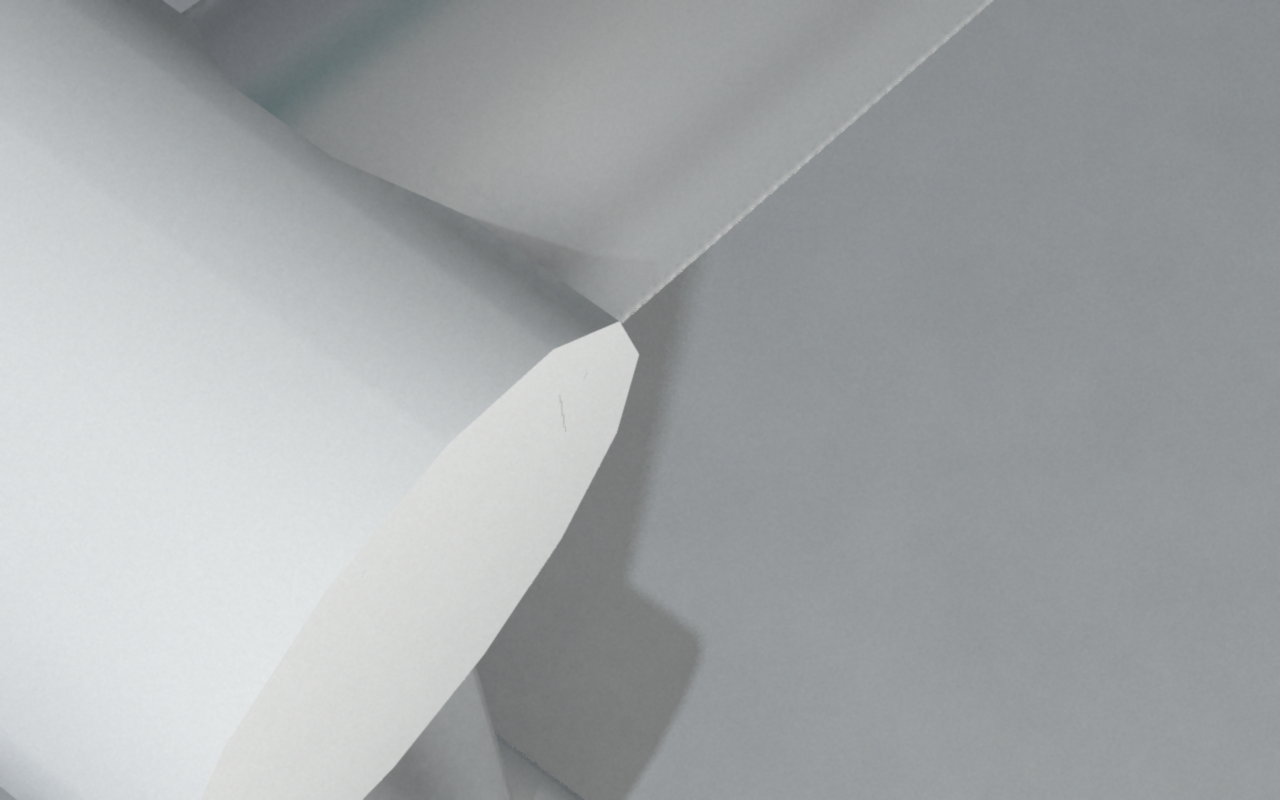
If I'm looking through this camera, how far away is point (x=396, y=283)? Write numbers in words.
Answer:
twenty-eight centimetres
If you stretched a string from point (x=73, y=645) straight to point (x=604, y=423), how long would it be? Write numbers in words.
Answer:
nine centimetres
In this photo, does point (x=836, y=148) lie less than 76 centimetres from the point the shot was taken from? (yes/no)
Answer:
no
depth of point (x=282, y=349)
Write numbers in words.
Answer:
twenty-seven centimetres
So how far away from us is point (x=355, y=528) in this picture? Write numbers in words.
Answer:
twenty-six centimetres
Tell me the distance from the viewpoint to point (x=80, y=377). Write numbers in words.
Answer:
twenty-seven centimetres
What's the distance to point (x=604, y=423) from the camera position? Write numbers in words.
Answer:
thirty-three centimetres
